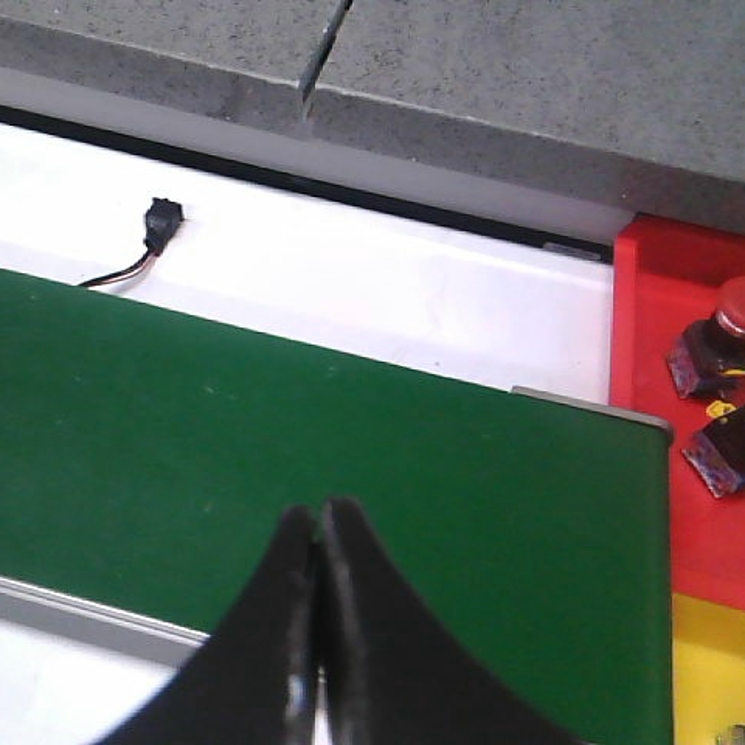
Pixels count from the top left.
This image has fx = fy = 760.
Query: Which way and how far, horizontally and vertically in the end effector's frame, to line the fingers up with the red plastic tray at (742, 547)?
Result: Right 21.7cm, then down 15.9cm.
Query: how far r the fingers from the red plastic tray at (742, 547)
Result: Approximately 35.5cm.
